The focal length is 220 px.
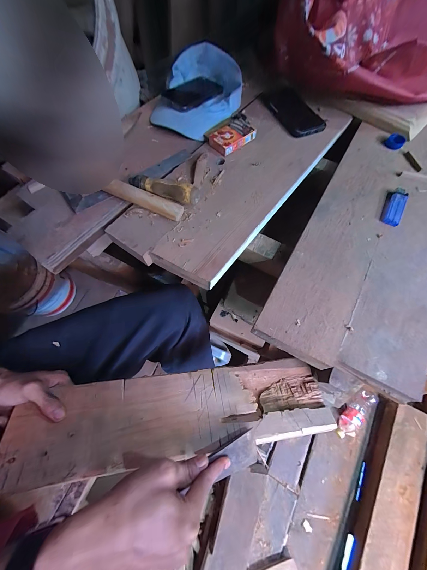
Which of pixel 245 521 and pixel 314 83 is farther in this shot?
pixel 245 521

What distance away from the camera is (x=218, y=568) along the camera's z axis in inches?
25.19

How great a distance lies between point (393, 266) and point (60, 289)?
3.742 ft

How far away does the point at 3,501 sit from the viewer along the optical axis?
28.6 centimetres

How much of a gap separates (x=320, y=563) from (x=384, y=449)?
0.415 meters

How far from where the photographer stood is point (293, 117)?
0.456 meters

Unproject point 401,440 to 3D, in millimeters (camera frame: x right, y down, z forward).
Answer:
(640, 532, 745)

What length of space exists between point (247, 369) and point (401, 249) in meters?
0.323

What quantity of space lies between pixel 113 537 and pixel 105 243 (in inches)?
22.85

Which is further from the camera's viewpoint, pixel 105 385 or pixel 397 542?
pixel 397 542

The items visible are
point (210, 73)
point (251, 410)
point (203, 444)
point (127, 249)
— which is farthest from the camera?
point (210, 73)

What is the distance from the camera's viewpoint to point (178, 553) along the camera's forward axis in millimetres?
194

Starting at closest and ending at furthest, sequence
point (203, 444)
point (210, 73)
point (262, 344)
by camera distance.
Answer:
point (203, 444)
point (262, 344)
point (210, 73)

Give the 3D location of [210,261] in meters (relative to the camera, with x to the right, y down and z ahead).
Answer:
(-0.005, -0.038, 0.352)

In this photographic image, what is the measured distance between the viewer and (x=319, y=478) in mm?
777

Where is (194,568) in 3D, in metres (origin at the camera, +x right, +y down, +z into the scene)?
(-0.059, 0.875, 0.675)

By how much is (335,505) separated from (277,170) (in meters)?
1.070

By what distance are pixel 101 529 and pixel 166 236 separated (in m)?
0.346

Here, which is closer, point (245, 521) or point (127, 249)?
point (127, 249)

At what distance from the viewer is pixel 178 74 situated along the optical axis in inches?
19.80

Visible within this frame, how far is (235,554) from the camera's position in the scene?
0.651 metres

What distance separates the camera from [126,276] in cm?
60.0

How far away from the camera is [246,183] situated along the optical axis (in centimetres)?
41.3
